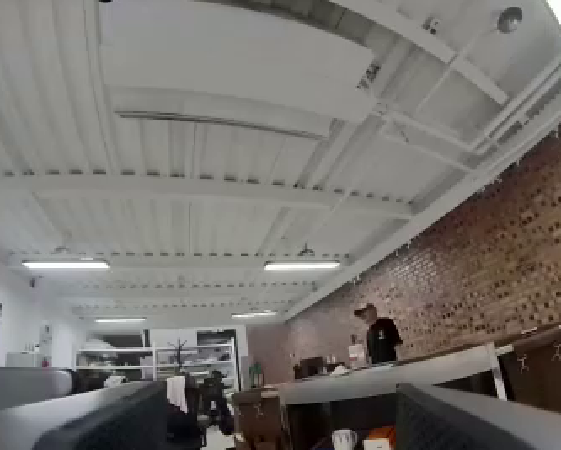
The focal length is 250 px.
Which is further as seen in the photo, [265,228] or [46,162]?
[265,228]

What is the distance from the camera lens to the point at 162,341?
3.956 meters

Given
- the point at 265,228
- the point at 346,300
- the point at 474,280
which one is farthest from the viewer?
the point at 346,300

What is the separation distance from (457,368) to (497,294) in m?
2.309

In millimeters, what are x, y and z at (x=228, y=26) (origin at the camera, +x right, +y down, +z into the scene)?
(-251, -990, 1104)

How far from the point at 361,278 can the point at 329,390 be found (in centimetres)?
375.6

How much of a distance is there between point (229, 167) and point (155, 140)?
712 millimetres

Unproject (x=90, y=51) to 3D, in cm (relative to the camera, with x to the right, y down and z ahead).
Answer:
(-119.1, -114.4, 126.0)

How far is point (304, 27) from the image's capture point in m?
1.166

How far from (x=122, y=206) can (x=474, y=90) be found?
367.9 cm

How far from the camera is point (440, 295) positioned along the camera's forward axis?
2792mm

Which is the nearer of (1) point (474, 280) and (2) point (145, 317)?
(1) point (474, 280)

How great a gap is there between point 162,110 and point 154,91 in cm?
12.1

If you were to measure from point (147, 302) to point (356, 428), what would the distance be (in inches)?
168.90

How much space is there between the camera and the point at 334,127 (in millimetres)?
2163

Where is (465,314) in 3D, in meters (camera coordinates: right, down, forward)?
(2.130, 0.968, 2.427)

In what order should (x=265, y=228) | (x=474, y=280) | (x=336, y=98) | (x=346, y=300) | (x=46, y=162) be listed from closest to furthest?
(x=336, y=98) < (x=46, y=162) < (x=474, y=280) < (x=265, y=228) < (x=346, y=300)

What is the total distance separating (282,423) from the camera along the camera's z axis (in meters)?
0.782

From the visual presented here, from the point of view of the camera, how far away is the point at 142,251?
136.91 inches

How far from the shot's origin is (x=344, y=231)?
3.833m

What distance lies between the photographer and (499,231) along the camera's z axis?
7.213ft

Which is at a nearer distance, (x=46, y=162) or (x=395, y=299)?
(x=46, y=162)

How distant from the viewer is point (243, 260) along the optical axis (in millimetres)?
4087
